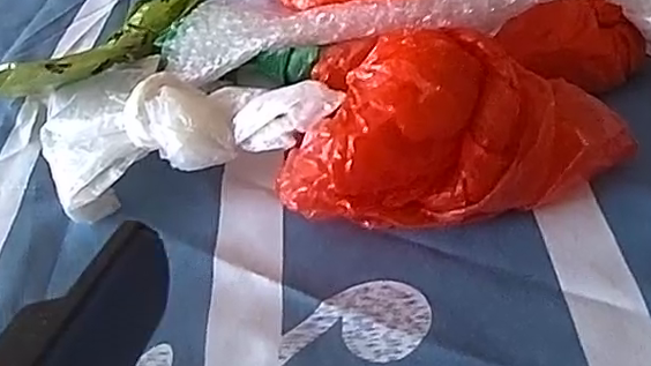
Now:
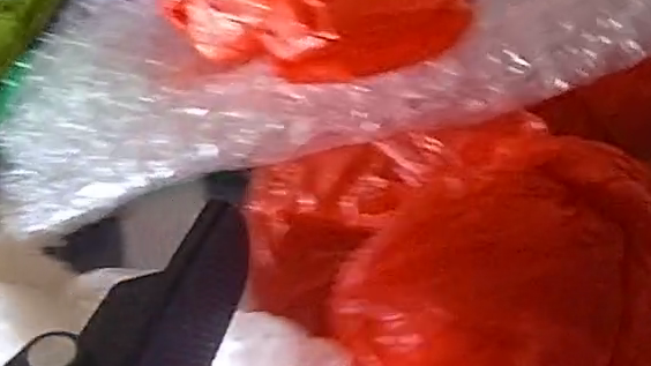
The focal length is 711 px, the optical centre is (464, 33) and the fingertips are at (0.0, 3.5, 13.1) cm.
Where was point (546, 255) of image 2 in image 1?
[438, 60]
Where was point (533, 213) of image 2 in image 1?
[435, 43]
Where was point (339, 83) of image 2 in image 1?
[363, 1]
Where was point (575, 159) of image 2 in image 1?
[464, 31]
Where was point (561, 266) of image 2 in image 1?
[445, 66]
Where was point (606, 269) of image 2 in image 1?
[469, 75]
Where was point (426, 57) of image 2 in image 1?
out of view
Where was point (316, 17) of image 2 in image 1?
out of view
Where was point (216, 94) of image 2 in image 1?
[303, 13]
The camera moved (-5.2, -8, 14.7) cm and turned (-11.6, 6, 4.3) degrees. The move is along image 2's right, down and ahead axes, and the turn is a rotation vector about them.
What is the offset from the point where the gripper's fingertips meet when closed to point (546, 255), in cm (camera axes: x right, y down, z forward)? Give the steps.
Same point in image 1: (438, 60)
Lens distortion: small
With the camera's turn undone = (438, 60) rotated by (11.6, -6, -4.3) degrees = (359, -81)
Shift in y = -81 - 255 = -336 px
Pixels from centre = -81 - 33 = -114 px
Depth = (focal length × move down - pixels from centre × move ahead) / shift = (711 × (-8) - (-114) × 14.7) / (-336) = (-5688 - (-1675.8)) / (-336) = -4012.2 / (-336) = 11.9 cm
Right of the camera ≈ 1.4 cm
Down from the camera ≈ 3.9 cm
From the fingertips = (right, down, depth) - fingertips = (1.4, 3.9, 11.9) - (0.0, 3.5, 13.1) = (1.4, 0.4, -1.2) cm
Is that point where the fingertips would close? yes
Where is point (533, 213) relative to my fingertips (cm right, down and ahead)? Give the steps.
Same point in image 1: (435, 43)
Lens distortion: small
With the camera's turn undone = (435, 43) rotated by (11.6, -6, -4.3) degrees = (354, -98)
Shift in y = -98 - 213 = -311 px
Pixels from centre = -98 - 33 = -131 px
Depth = (focal length × move down - pixels from centre × move ahead) / shift = (711 × (-8) - (-131) × 14.7) / (-311) = (-5688 - (-1925.7)) / (-311) = -3762.3 / (-311) = 12.1 cm
Right of the camera = (x - centre x) × depth / focal length = (533 - 464) × 12.1 / 711 = 1.2 cm
Down from the camera = (y - centre y) × depth / focal length = (213 - 33) × 12.1 / 711 = 3.1 cm
From the fingertips = (right, down, depth) - fingertips = (1.2, 3.1, 12.1) - (0.0, 3.5, 13.1) = (1.2, -0.4, -1.0) cm
Is that point where the fingertips would close? yes
